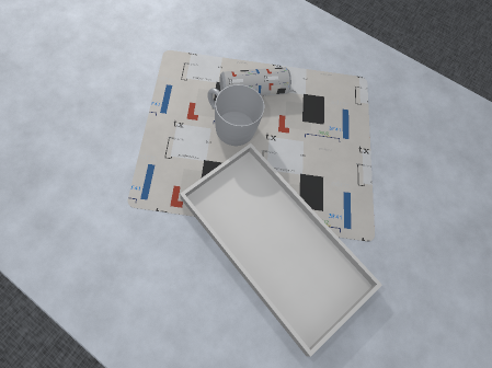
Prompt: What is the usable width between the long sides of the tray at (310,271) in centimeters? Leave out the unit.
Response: 15.0

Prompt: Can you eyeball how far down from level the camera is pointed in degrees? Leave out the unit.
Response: 67

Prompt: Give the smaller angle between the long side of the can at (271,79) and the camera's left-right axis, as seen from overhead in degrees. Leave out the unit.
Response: 9

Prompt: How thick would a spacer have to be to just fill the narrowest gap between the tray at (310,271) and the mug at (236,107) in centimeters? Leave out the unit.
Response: 1.0

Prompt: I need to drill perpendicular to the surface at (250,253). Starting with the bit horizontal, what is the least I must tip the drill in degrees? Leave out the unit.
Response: 90

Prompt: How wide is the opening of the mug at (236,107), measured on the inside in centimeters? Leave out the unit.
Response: 8.4

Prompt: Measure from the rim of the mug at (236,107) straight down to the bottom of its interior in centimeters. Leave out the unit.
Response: 8.1

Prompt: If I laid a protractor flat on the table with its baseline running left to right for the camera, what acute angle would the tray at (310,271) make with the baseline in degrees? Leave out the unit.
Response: 49

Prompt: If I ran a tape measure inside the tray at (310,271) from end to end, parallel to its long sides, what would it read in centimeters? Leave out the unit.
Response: 30.7

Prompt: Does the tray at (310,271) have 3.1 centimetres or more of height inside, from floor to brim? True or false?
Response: false

